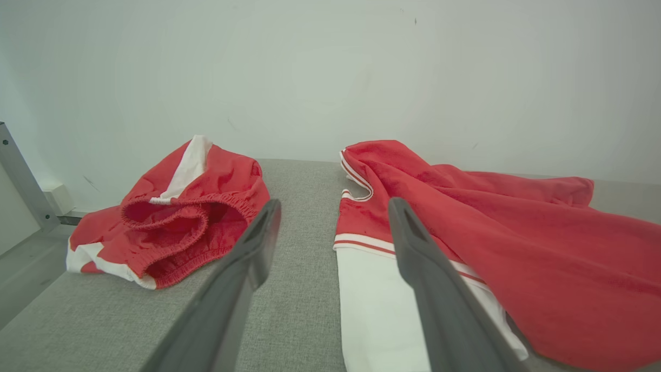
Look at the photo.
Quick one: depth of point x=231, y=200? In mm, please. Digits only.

266

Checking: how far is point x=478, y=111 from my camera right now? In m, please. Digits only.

0.594

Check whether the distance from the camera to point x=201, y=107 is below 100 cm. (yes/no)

yes

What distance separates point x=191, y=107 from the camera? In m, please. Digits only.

0.640

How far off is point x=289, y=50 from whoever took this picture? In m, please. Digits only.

0.574

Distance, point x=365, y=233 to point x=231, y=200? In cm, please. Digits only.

14.2

